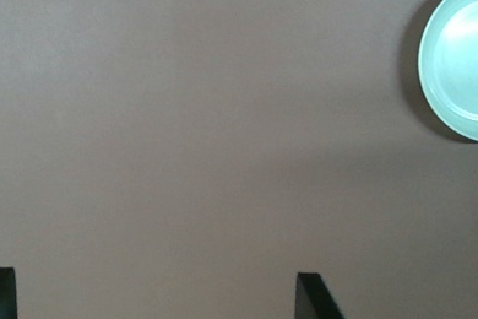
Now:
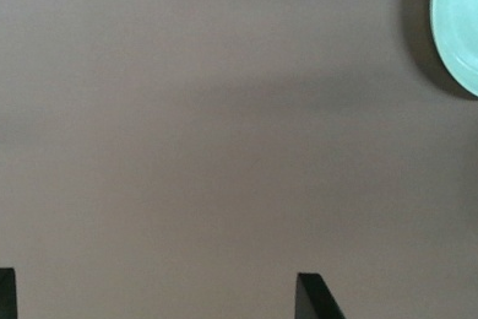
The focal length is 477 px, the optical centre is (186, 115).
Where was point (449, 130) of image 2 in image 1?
[451, 168]
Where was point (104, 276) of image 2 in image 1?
[186, 289]
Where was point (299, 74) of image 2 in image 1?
[329, 125]
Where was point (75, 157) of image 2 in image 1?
[167, 189]
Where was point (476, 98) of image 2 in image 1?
[469, 142]
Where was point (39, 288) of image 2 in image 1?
[136, 298]
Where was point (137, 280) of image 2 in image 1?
[212, 293]
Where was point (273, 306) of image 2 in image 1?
out of view
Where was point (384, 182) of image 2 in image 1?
[404, 210]
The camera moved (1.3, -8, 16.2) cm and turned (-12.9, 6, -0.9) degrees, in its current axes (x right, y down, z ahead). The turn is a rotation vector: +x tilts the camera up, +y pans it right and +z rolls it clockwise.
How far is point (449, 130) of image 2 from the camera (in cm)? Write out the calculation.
Same point in image 1: (451, 168)
Lens distortion: small
Corrected for the turn = (451, 168) rotated by (12.9, -6, 0.9) degrees = (389, 64)
Disparity in y = 64 - 130 = -66 px
Pixels from centre = 64 - 115 = -51 px
Depth = (focal length * move down - pixels from centre * move ahead) / disparity = (477 * (-8) - (-51) * 16.2) / (-66) = (-3816 - (-826.2)) / (-66) = -2989.8 / (-66) = 45.3 cm
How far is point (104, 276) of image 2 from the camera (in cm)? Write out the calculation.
Same point in image 1: (186, 289)
Lens distortion: small
Corrected for the turn = (186, 289) rotated by (12.9, -6, 0.9) degrees = (135, 175)
Disparity in y = 175 - 276 = -101 px
Pixels from centre = 175 - 115 = 60 px
Depth = (focal length * move down - pixels from centre * move ahead) / disparity = (477 * (-8) - 60 * 16.2) / (-101) = (-3816 - 972) / (-101) = -4788 / (-101) = 47.4 cm
